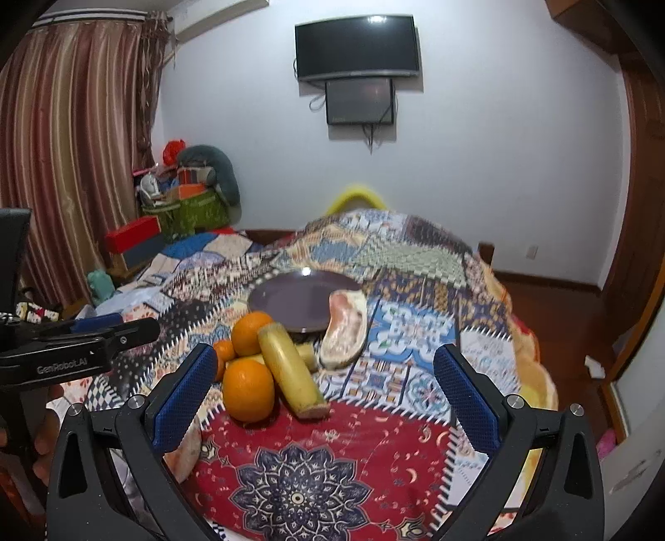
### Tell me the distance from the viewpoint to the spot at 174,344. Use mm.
around 328 millimetres

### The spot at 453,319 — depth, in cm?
around 38 centimetres

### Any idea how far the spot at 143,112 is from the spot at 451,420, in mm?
around 2469 millimetres

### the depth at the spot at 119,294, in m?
around 0.75 metres

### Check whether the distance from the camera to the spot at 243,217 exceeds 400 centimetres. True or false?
false

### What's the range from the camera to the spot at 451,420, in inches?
around 9 inches

